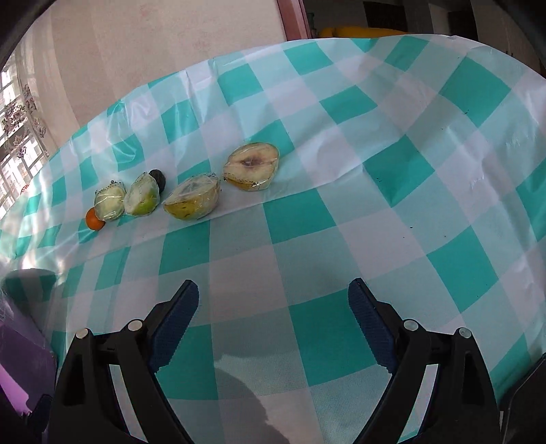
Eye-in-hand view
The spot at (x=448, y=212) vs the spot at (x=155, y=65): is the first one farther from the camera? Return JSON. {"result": false}
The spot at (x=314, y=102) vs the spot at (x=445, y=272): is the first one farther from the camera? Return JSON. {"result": true}
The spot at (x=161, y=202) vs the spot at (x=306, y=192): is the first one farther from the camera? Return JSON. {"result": true}
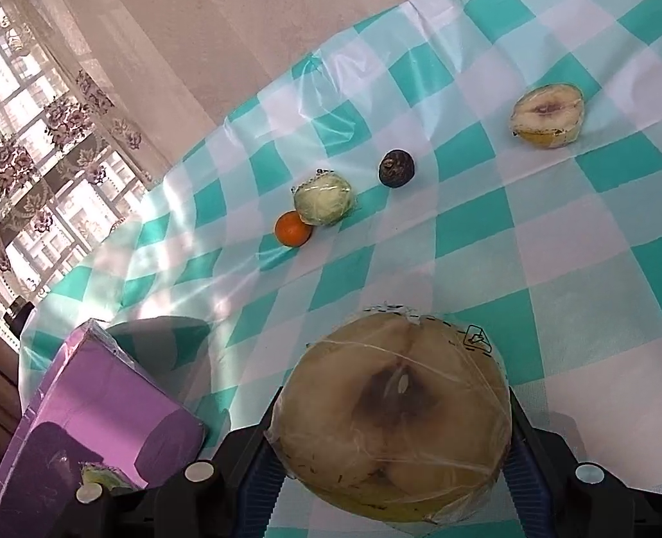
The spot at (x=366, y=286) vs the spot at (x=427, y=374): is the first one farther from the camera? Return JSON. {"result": true}
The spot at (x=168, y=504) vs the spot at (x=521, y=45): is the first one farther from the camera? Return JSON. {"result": false}
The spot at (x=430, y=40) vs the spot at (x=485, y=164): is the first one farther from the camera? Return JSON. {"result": true}
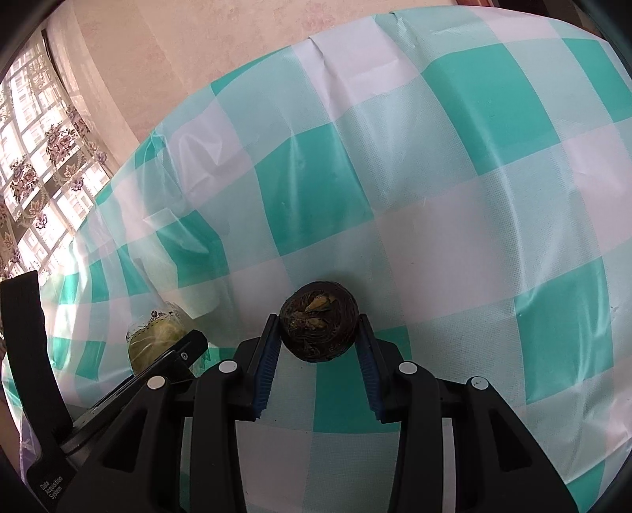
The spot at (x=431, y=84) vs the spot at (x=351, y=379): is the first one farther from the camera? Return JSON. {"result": false}
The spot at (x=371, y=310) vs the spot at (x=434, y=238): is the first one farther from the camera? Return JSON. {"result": true}
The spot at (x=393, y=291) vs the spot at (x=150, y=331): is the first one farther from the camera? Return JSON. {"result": false}
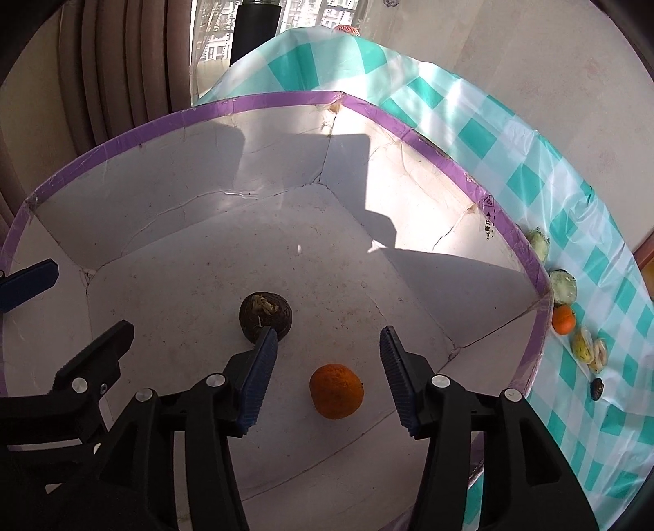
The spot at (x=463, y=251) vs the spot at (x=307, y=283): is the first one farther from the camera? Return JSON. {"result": false}
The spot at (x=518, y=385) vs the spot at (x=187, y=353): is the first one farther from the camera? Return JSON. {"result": false}
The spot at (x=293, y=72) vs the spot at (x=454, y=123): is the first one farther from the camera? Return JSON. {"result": false}
